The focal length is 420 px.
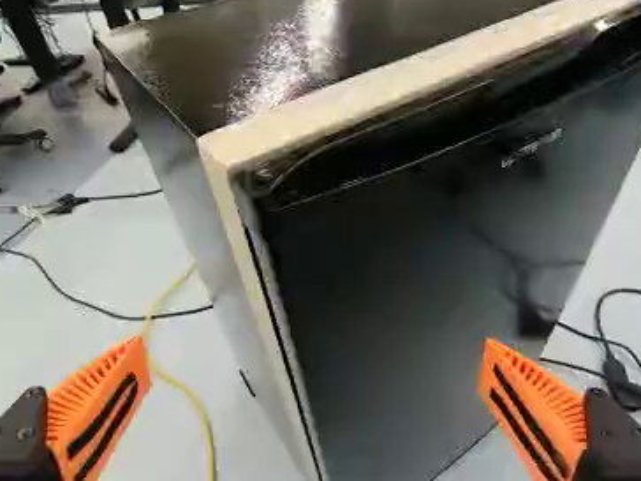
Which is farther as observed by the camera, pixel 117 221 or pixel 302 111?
pixel 117 221

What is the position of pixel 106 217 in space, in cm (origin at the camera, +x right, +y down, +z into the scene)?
(-81.4, -8.4, 159.2)

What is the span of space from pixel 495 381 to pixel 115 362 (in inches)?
5.82

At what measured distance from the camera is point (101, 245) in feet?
4.797

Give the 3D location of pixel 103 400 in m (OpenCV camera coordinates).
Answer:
(-0.074, 0.055, 0.138)

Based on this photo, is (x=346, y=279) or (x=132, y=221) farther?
(x=132, y=221)

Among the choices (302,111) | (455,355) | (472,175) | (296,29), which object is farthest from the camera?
(455,355)

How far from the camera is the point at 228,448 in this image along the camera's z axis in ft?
2.895

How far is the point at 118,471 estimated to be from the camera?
34.06 inches

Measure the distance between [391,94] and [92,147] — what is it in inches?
84.28

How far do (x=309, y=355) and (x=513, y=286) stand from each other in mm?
284

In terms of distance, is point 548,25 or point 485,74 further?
point 548,25

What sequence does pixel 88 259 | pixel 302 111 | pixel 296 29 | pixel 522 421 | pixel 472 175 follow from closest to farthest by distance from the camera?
pixel 522 421 < pixel 302 111 < pixel 472 175 < pixel 296 29 < pixel 88 259

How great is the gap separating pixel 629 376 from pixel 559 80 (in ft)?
2.998

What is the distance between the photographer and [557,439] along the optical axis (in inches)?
4.84

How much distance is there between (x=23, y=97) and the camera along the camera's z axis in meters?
2.641

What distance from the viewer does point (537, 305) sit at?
23.06 inches

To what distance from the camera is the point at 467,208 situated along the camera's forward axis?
1.126 feet

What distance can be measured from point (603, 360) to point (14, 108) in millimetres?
3098

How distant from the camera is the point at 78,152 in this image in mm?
2025

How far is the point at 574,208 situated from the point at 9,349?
4.537ft

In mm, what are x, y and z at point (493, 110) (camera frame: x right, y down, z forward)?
(125, -93, 309)

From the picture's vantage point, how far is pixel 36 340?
116.3cm
